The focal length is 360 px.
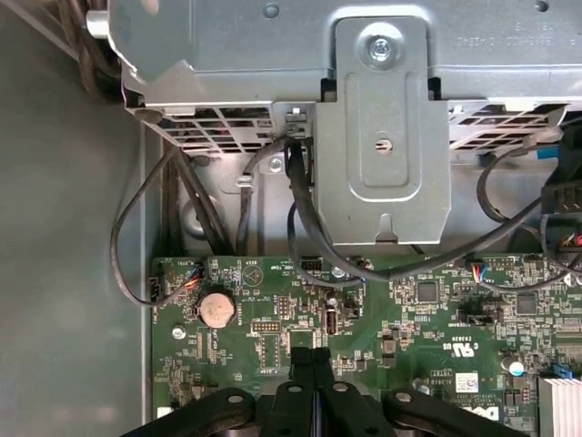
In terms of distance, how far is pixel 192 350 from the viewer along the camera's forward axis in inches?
8.35

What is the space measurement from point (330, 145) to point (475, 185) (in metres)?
0.14

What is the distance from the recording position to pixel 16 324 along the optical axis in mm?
114

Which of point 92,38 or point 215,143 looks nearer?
point 92,38

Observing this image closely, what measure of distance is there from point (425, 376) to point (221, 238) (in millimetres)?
146

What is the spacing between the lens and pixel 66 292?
0.14 meters

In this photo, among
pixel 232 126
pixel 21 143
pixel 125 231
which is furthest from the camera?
pixel 125 231

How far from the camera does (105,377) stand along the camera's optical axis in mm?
166

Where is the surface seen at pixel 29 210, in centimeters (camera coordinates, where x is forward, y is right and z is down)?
(12.1, -8.8, -0.4)

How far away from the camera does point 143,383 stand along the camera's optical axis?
0.673 feet

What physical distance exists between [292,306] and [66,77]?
15.6cm

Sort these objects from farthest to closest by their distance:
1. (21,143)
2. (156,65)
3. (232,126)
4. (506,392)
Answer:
1. (506,392)
2. (232,126)
3. (21,143)
4. (156,65)

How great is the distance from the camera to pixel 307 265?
20.9cm

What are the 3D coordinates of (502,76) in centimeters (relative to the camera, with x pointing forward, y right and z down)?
(13.3, 8.0, -5.5)

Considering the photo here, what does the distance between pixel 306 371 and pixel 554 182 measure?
138 mm

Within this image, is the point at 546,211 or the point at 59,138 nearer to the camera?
the point at 59,138

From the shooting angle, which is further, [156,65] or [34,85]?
[34,85]

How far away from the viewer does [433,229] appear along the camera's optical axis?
130 mm

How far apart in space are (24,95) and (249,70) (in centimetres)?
7.7

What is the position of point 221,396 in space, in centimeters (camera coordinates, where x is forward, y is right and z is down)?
(10.9, -2.1, 5.3)

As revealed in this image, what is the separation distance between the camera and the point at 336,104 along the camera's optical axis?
0.434ft

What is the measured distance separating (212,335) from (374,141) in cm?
14.7

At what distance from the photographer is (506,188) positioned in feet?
0.74
